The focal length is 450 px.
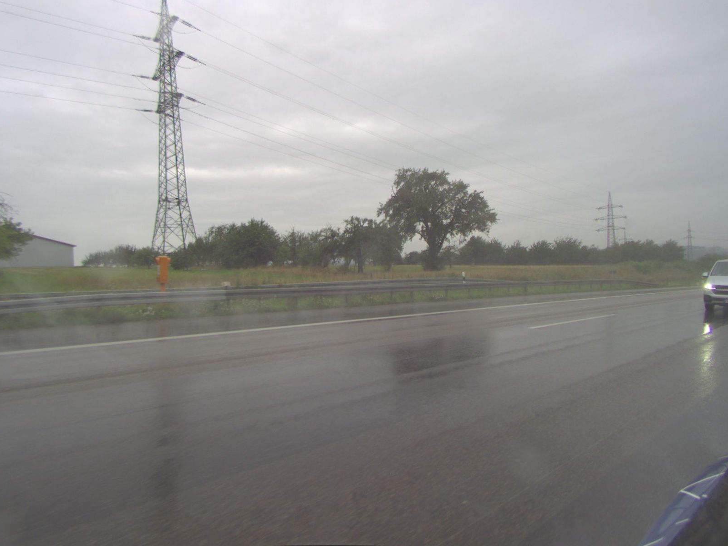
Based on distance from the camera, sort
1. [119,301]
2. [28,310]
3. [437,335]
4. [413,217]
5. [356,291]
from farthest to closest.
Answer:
[413,217]
[356,291]
[119,301]
[28,310]
[437,335]

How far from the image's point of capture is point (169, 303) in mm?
15310

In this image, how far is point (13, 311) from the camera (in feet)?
34.5

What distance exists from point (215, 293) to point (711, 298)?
58.8ft

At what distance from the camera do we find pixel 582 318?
13869 millimetres

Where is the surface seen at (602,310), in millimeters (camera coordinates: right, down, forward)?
(8292, 1260, 16432)

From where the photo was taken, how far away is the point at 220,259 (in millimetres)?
66282

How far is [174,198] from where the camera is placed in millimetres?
59889

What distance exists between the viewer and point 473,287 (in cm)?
2424

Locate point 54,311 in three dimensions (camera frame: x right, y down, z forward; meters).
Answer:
(-8.11, 0.98, 11.31)

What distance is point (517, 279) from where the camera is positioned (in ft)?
108

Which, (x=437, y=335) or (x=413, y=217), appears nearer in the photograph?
(x=437, y=335)

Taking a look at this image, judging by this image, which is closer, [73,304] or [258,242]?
[73,304]

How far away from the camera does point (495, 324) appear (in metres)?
11.9

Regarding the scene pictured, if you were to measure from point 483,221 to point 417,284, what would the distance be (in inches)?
1497

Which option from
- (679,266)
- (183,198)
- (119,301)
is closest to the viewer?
(119,301)

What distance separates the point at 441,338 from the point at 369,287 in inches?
383

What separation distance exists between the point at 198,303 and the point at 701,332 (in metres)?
13.3

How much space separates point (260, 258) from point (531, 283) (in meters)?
45.1

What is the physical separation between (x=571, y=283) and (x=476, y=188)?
30.0 metres

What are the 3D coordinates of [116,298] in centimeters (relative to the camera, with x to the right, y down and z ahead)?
(-695, 69, 1224)

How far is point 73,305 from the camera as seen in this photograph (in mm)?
11415

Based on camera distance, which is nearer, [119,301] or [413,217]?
[119,301]
